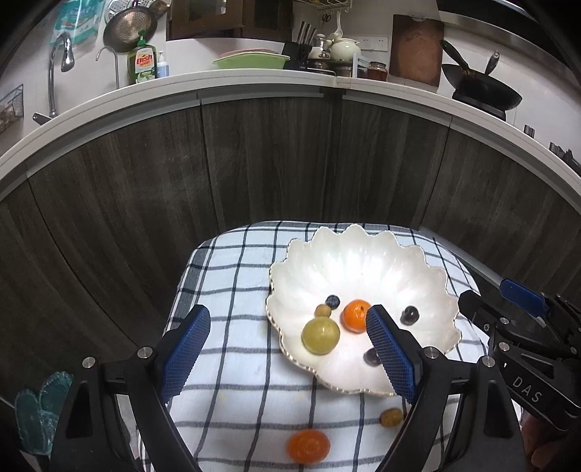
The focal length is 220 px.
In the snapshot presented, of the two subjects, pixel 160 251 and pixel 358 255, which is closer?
pixel 358 255

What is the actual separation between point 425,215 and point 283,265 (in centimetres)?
48.9

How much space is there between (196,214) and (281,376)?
1.373 ft

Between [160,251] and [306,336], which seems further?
[160,251]

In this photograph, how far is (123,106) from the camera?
0.252m

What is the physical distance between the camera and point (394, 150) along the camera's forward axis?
54.5cm

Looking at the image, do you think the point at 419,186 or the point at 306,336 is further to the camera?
the point at 419,186

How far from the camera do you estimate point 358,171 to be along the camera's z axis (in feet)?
2.215

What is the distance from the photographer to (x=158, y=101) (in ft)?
1.002

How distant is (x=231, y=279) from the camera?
0.365 m

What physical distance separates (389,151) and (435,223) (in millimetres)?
248

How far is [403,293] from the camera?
338mm

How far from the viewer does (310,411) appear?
0.698 ft

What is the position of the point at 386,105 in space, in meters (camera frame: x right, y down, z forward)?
(0.276, -0.397, 0.488)

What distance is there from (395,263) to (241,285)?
0.874 ft

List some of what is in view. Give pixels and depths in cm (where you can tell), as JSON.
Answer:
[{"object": "yellowish-brown berry", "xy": [391, 416], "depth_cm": 18.3}, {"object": "checked cloth", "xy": [225, 276], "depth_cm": 36.9}, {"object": "orange citrus", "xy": [309, 446]}]

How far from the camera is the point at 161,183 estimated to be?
1.334 feet

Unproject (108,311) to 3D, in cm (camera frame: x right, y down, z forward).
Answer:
(-47.4, 16.9, 42.7)
